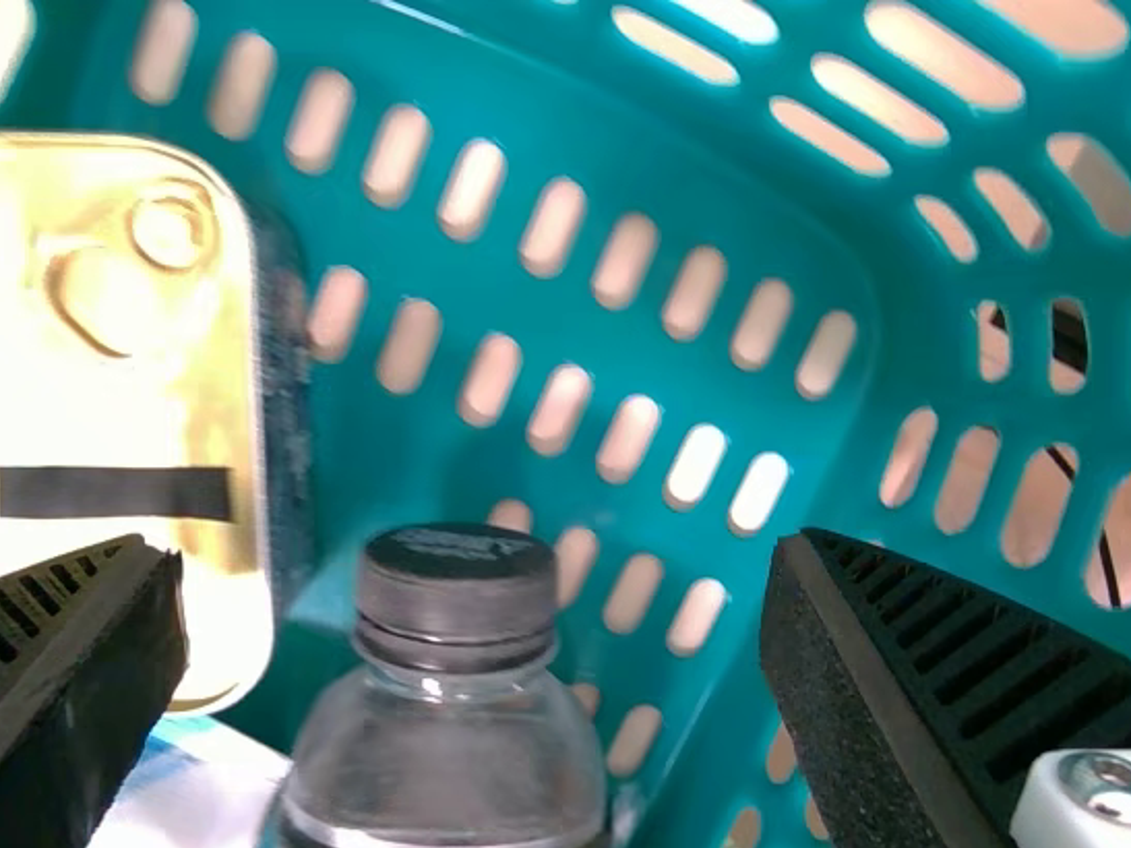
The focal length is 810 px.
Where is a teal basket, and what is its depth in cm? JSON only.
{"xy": [687, 280], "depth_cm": 18.7}
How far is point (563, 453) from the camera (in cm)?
19.4
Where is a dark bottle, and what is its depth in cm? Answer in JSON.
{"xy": [443, 838], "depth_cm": 14.0}
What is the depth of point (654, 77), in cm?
16.1
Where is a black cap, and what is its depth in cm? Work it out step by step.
Pixel: (457, 598)
Edges: (358, 598), (555, 598)
Apparent size = 555 − 358 = 197 px
Real size ≈ 3.7 cm
Distance = focal length × real size ÷ apparent size = 810 × 3.7 ÷ 197 = 15.2 cm
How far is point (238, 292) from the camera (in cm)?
13.5
